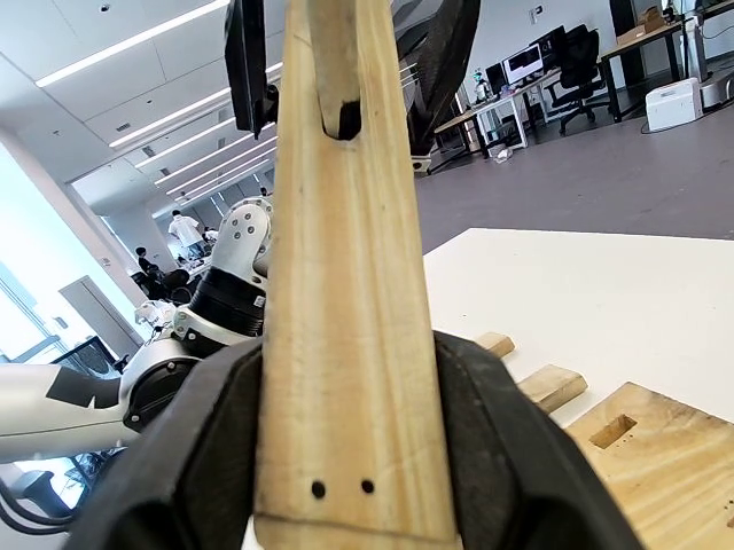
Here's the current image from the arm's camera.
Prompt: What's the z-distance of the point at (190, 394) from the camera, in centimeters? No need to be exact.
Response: Approximately 7 centimetres.

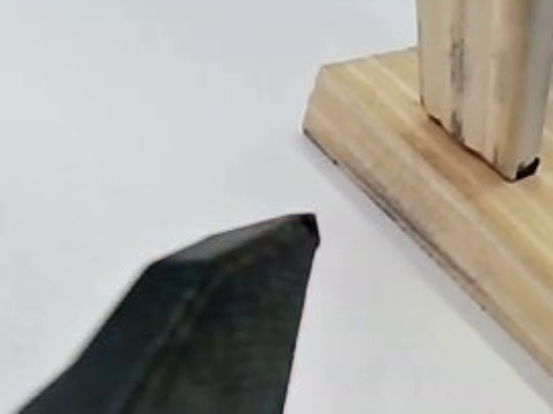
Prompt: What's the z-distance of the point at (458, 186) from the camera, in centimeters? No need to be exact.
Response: Approximately 17 centimetres.

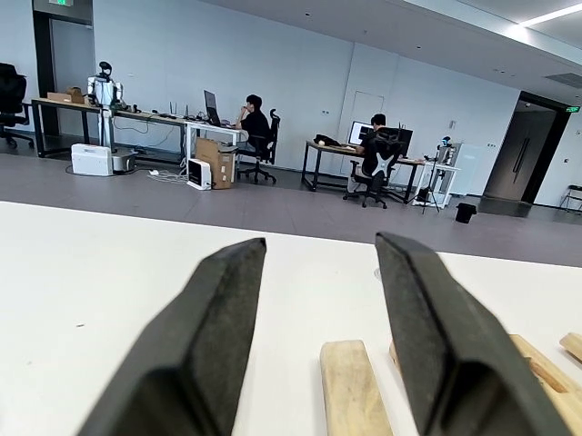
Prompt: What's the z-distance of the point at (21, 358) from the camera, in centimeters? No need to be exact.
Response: Approximately 19 centimetres.

